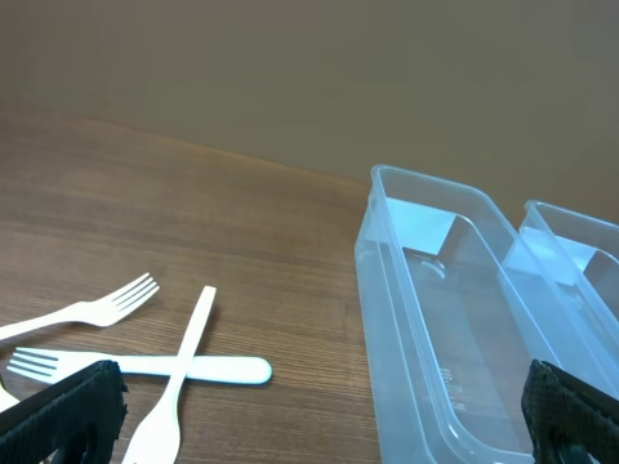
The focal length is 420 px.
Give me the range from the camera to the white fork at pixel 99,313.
11.8 inches

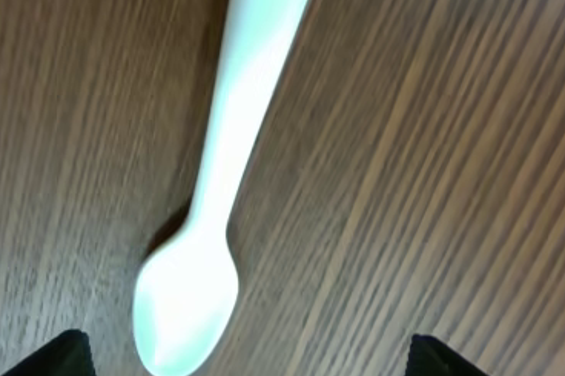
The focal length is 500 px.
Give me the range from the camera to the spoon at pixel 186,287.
6.3 inches

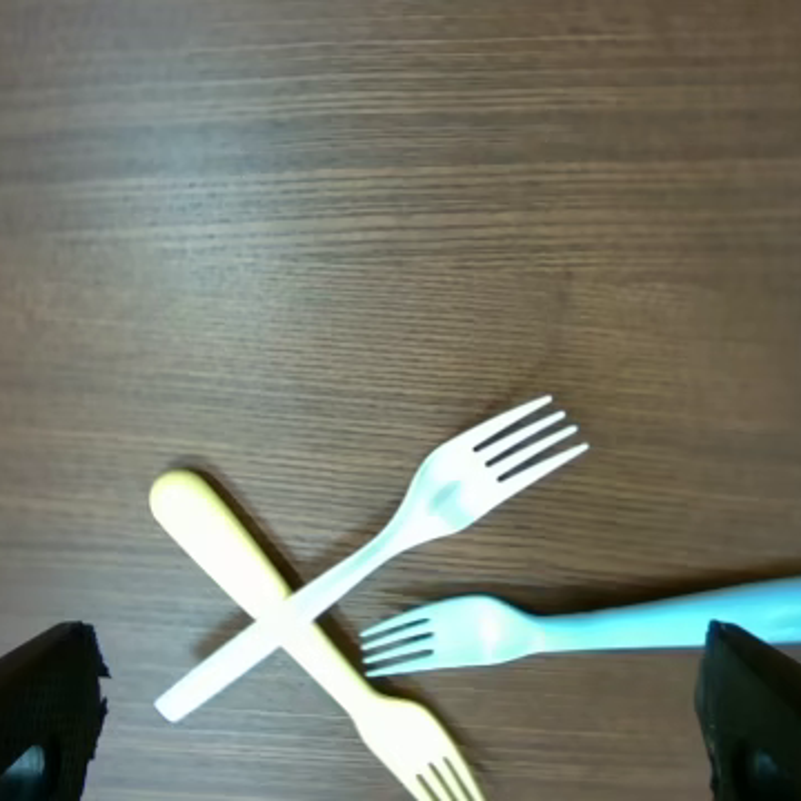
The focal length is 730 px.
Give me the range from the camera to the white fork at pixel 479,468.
9.2 inches

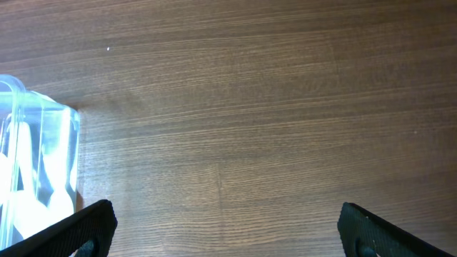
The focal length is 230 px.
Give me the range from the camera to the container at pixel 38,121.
12.1 inches

